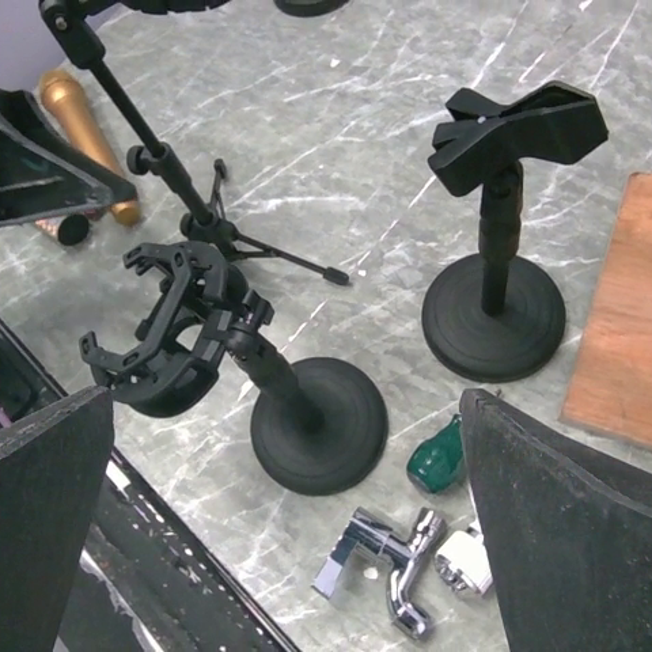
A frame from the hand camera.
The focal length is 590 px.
Of the two objects the chrome tap at x=368, y=537 and the wooden board at x=648, y=393, which is at the greater distance from the gripper's fingertips? -> the wooden board
in this photo, which way does the wooden board at x=648, y=393 have to slide to end up at the green screwdriver at x=436, y=458: right or left? -> left
So if the arm pushes the gripper 7 in forward, do the fingertips end up past the green screwdriver at x=436, y=458 or not? -> yes
